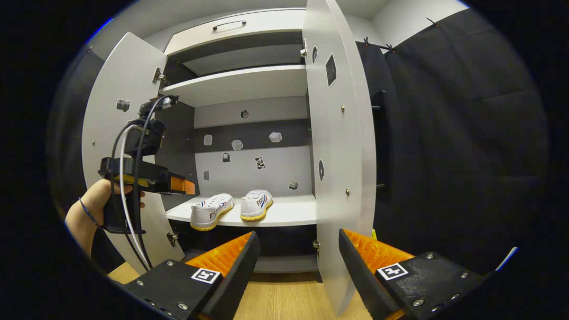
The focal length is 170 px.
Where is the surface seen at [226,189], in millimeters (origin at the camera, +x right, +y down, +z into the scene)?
(-253, 149, 694)

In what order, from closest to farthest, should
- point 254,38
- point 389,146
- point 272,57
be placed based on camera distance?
point 254,38, point 272,57, point 389,146

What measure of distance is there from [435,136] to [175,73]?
47.63 inches

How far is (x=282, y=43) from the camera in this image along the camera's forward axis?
46.9 cm

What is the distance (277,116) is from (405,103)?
73.6 cm

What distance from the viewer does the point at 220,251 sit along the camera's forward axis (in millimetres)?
106

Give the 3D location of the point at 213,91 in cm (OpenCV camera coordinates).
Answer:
(-26.8, -28.2, 53.4)

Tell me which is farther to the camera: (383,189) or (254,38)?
(383,189)

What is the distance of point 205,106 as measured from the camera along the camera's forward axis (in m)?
0.667

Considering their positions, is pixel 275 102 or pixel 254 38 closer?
pixel 254 38

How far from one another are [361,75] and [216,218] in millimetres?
440

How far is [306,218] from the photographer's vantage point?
1.364 feet

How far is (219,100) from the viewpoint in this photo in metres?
0.628

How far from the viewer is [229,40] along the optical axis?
0.413 metres

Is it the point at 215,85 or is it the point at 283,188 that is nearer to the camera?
the point at 215,85

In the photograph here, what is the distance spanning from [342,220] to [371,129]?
13.6cm

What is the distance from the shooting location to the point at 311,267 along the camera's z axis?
16.34 inches

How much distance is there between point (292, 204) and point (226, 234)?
0.359 meters

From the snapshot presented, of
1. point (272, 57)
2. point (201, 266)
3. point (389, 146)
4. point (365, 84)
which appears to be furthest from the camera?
point (389, 146)

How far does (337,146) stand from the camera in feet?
0.668

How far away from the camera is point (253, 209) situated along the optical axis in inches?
15.99

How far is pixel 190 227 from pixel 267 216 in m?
0.379

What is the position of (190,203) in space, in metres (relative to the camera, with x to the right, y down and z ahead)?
(-0.360, 0.191, 0.550)
